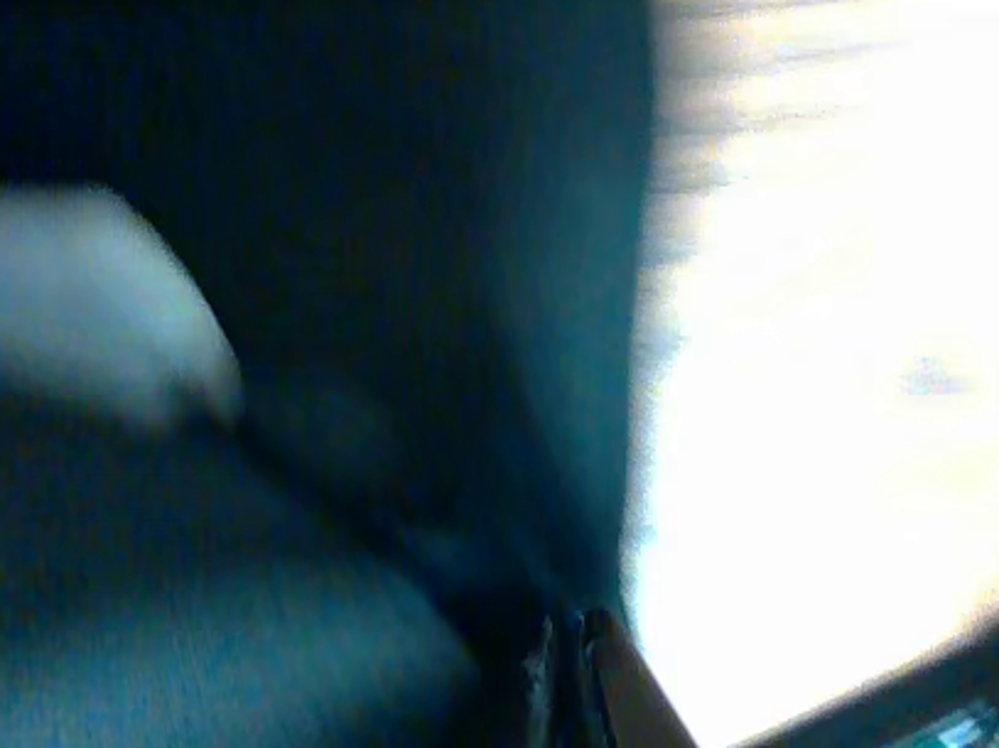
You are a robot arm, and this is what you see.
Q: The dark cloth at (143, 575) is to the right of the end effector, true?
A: No.
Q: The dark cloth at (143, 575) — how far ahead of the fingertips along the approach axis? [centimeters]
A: 2.2 cm.
